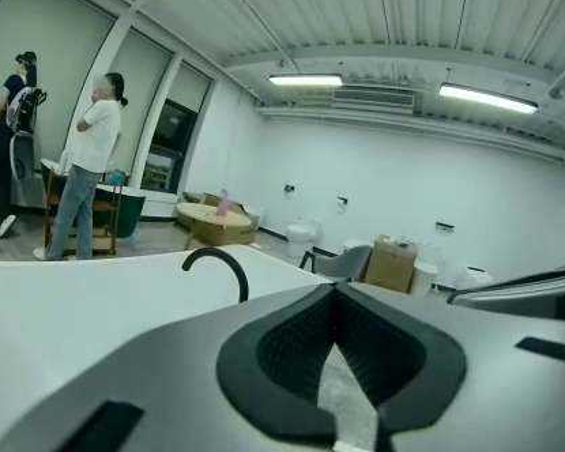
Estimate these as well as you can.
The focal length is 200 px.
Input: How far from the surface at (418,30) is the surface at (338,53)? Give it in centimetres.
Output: It's about 91.5 centimetres.
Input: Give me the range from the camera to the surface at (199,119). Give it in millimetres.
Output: Roughly 3092 millimetres.
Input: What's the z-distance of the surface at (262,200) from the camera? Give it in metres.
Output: I'd estimate 4.225 metres.
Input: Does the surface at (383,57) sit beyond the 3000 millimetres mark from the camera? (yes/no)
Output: No.
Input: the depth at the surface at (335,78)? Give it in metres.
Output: 2.018 metres.
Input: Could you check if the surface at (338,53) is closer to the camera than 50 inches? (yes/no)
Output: No.
